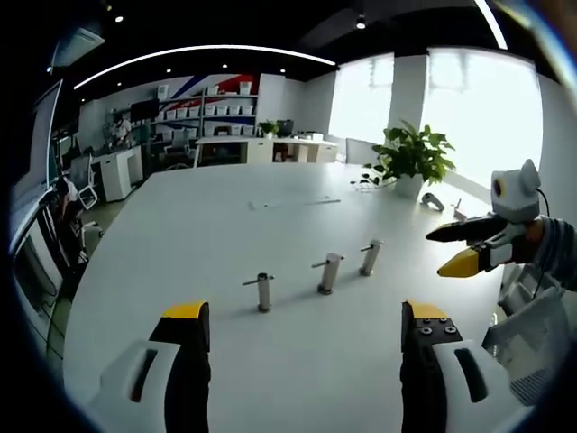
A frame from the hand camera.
Input: So is the spot at pixel (338, 340) further from the camera than 6 inches, would you say?
Output: Yes
Input: Is it the case that the spot at pixel (382, 190) is closer to the camera than the spot at pixel (445, 240)?
Output: No
Input: Depth to the spot at pixel (226, 131), please.
Output: 169.2 inches
Input: Which is further off, the spot at pixel (422, 226) or the spot at pixel (215, 308)?
Output: The spot at pixel (422, 226)
Input: More than 66 inches between the camera and the spot at pixel (355, 102)?
Output: Yes
